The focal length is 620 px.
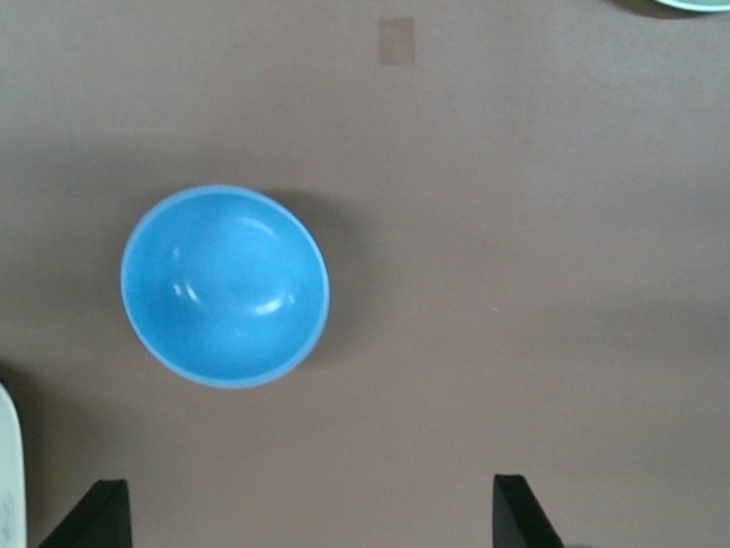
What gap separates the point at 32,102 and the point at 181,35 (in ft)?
0.380

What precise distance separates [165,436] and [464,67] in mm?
360

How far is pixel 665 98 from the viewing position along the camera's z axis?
41.5 cm

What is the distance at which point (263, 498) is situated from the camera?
1.652 feet

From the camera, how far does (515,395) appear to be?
477 millimetres

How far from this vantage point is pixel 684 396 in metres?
0.476

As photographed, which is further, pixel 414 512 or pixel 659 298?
pixel 414 512

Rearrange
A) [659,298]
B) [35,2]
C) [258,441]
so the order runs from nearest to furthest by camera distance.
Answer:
1. [35,2]
2. [659,298]
3. [258,441]

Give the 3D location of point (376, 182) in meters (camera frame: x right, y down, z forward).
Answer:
(0.008, -0.064, 0.432)

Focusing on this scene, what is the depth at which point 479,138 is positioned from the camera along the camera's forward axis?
0.423 meters

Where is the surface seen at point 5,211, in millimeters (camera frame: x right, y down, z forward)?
(-262, -46, 438)

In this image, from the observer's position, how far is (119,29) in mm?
403

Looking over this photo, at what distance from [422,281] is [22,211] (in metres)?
0.295

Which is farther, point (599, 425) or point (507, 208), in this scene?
point (599, 425)

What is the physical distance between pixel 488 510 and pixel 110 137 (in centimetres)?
41.0

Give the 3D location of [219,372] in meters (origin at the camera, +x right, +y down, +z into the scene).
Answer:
(-0.100, 0.068, 0.422)

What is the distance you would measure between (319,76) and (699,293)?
31.7cm

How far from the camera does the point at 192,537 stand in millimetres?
515

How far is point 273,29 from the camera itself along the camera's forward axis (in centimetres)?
40.3

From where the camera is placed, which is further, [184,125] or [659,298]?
[659,298]

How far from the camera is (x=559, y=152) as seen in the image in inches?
16.74

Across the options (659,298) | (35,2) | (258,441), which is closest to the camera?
(35,2)

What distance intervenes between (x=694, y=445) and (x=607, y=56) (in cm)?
30.8
